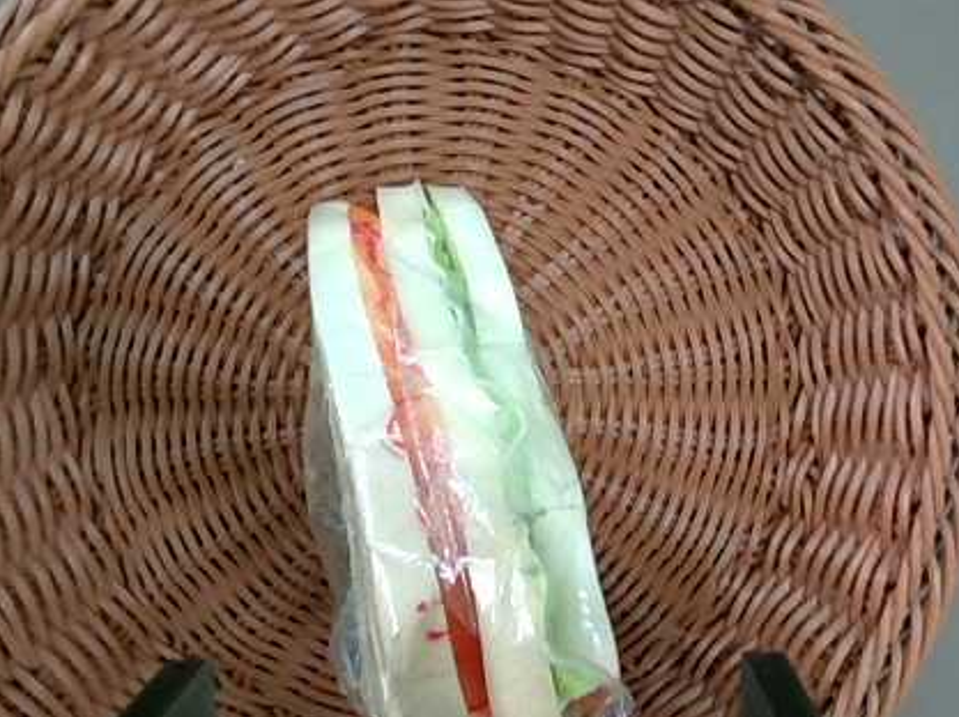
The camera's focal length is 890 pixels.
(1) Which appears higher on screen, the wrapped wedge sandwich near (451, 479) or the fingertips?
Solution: the wrapped wedge sandwich near (451, 479)
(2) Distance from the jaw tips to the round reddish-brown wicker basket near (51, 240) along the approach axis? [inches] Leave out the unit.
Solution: 4.0
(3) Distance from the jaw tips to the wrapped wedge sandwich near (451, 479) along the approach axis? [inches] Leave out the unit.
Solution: 1.2
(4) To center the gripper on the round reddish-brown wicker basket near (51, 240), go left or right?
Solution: left
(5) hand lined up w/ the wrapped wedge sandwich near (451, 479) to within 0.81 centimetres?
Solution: no
